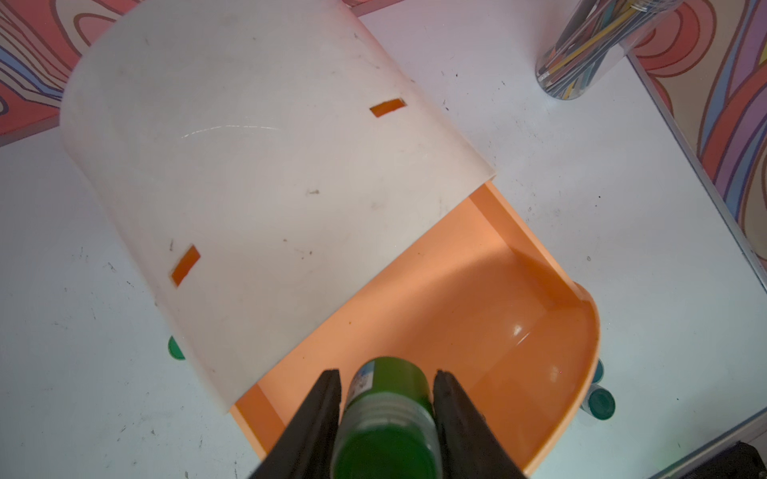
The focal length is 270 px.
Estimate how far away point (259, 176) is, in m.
0.113
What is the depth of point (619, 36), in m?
0.305
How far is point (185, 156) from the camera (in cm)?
11.7
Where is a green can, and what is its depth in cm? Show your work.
Pixel: (387, 443)
Endpoints: (342, 417), (433, 417)
Span in the image = 433 − 342 = 91 px
True span ≈ 2.5 cm
Distance = focal length × true span / span in the image = 270 × 2.5 / 91 = 7.4 cm
